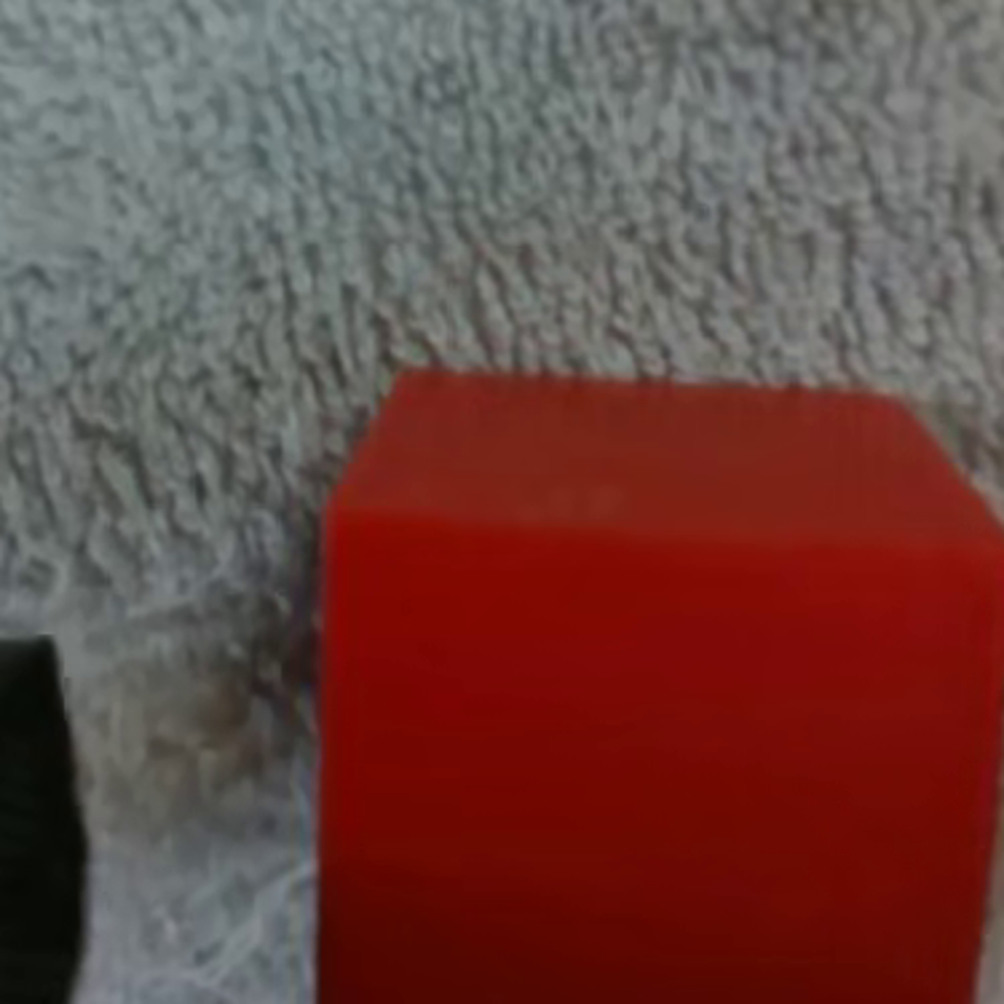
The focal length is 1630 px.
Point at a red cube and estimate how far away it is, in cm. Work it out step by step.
Pixel: (667, 643)
Edge pixels: (322, 696), (1002, 703)
Apparent size = sqrt((1002 - 322)^2 + (703 - 696)^2) = 680 px
True size ≈ 4.0 cm
Depth = focal length * true size / apparent size = 1630 * 4.0 / 680 = 9.6 cm
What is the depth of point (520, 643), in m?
0.10
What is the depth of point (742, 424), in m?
0.12
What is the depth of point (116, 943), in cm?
14.2
